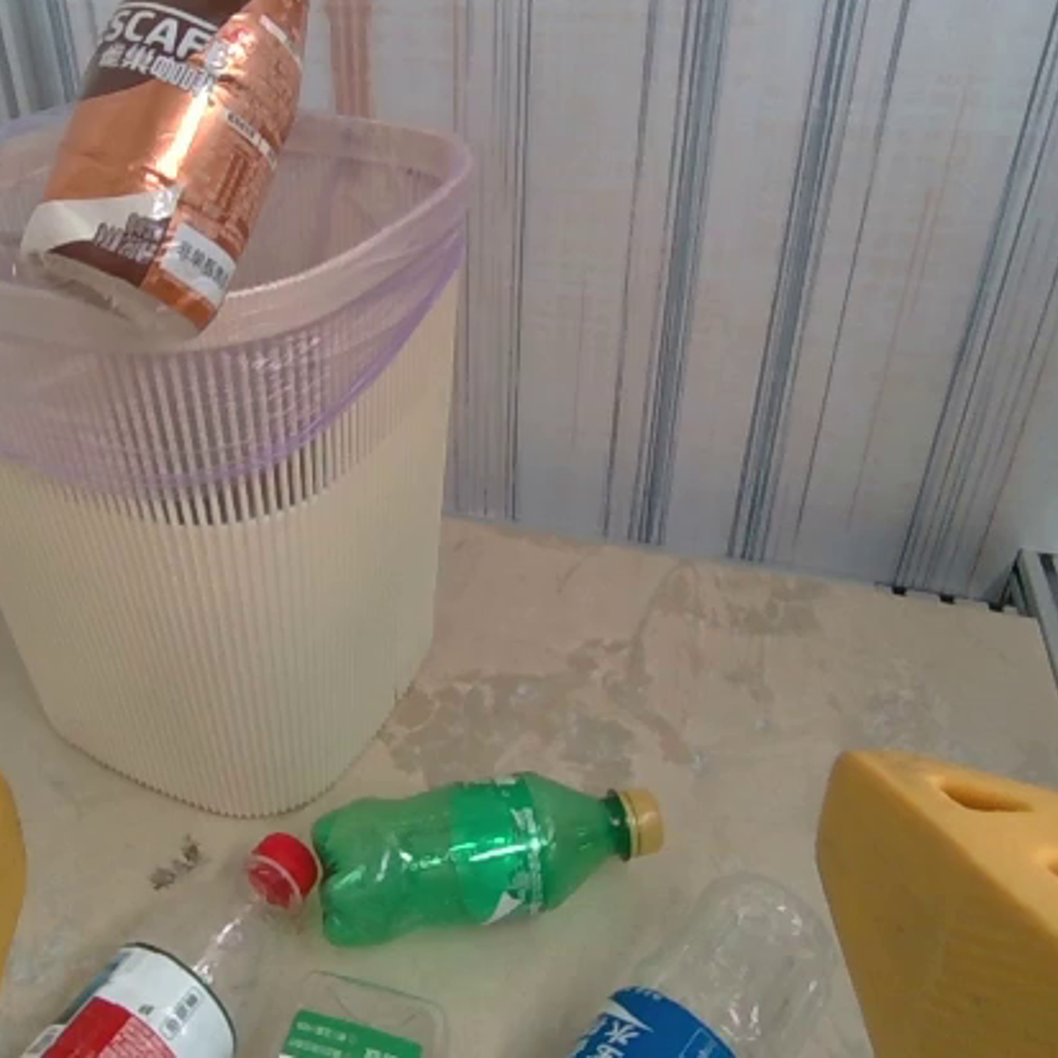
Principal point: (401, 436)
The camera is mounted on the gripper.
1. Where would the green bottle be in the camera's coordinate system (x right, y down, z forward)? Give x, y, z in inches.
(1.5, 7.1, 17.1)
